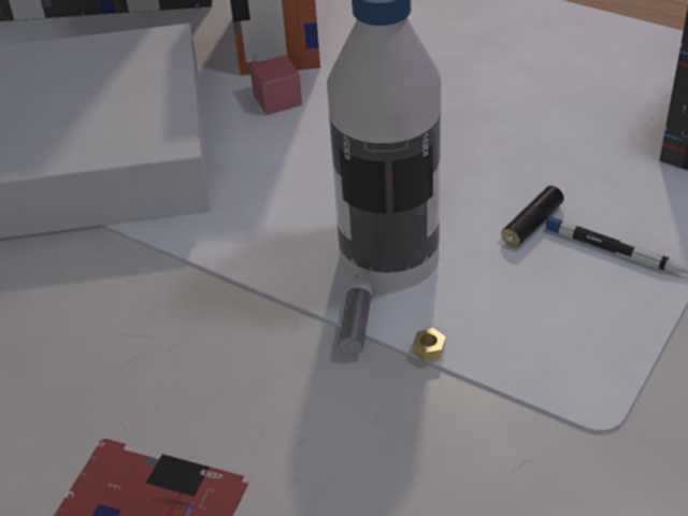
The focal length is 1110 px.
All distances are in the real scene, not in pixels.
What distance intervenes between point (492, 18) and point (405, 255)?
0.305 m

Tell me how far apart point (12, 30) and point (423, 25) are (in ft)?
1.075

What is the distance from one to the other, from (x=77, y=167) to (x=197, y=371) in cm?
15.8

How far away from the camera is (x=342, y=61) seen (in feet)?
1.888

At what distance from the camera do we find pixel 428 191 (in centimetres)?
61.8

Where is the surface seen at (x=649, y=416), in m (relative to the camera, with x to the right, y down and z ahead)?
(0.160, 0.083, 0.583)

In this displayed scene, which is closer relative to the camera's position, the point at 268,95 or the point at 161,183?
the point at 161,183

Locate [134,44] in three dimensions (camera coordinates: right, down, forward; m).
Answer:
(-0.147, -0.150, 0.783)

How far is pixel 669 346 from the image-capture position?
618 millimetres

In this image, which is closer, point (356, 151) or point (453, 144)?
point (356, 151)

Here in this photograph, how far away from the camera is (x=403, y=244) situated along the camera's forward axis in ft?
2.076

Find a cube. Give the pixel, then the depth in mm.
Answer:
(275, 84), 775 mm

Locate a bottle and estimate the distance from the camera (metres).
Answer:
[386, 148], 0.584 metres

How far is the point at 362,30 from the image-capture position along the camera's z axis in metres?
0.560

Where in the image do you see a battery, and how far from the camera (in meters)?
(532,216), 0.678 meters

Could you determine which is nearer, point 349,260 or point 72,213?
point 349,260

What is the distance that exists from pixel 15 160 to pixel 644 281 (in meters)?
0.390

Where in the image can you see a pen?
(614, 245)

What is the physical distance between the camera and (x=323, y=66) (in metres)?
0.832

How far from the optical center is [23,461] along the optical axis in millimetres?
583

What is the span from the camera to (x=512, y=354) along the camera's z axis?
61.7cm
